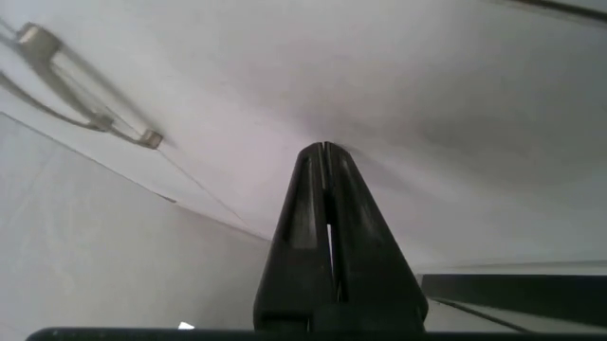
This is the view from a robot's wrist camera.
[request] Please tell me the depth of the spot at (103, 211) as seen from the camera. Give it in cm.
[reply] About 96.4 cm.
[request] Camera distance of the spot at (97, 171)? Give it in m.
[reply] About 0.984 m.
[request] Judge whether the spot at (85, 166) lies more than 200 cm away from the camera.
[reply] No.
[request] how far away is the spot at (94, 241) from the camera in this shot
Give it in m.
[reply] About 0.948 m.
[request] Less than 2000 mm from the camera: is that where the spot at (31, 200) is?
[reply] Yes.
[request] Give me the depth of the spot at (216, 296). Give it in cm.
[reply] About 89.1 cm.
